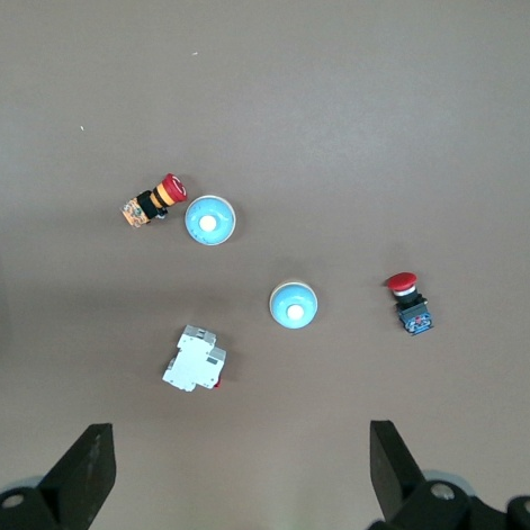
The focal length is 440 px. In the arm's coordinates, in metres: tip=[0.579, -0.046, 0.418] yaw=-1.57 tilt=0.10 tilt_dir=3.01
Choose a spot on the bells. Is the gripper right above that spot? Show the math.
Bells: pixel (293, 305)
Spot straight below the gripper: (263, 247)
Gap right in the picture ~ 0.037 m
Gap up in the picture ~ -0.069 m
Picture right, in the arm's axes = (cos(yaw), sin(yaw)) = (cos(-1.57), sin(-1.57)) = (0.001, -1.000)
Picture up, in the arm's axes = (-sin(yaw), cos(yaw)) = (1.000, 0.001)
Move = gap right * picture right + gap up * picture up = 0.037 * (0.001, -1.000) + (-0.069) * (1.000, 0.001) = (-0.069, -0.037) m
Goal = tip + move = (0.579, -0.046) + (-0.069, -0.037) = (0.510, -0.083) m
Distance to move = sqrt((-0.069)**2 + (-0.037)**2) = 0.078 m
Lined up (within 0.02 m)? 0.078 >= 0.02, so no
